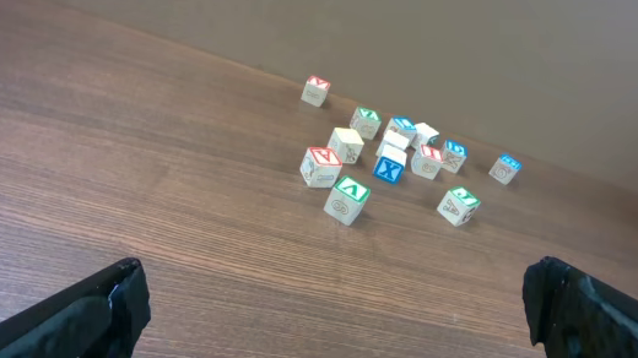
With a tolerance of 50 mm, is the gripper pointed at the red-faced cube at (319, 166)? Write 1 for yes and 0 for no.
0

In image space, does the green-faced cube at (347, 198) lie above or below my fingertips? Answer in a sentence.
In the picture, the green-faced cube at (347, 198) is above the fingertips.

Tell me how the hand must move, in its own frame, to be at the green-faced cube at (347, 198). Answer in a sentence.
Using the gripper's own axes, the move from the fingertips to the green-faced cube at (347, 198) is 4 mm to the right, 141 mm down and 239 mm forward.

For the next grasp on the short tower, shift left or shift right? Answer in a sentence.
Relative to my fingers, the short tower is on my right.

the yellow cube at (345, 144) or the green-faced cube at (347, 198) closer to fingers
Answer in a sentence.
Comparing distances from the fingertips to the yellow cube at (345, 144) and to the green-faced cube at (347, 198), the shorter one belongs to the green-faced cube.

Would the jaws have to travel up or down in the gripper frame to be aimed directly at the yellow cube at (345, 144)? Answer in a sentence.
In the end effector's frame, pointing straight at the yellow cube at (345, 144) requires the gripper to move down.

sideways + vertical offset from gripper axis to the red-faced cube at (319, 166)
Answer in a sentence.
In the end effector's frame, pointing the fingers straight at the red-faced cube at (319, 166) calls for a shift of 24 mm to the left and 129 mm down.

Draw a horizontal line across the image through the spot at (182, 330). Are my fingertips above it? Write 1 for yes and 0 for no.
1.

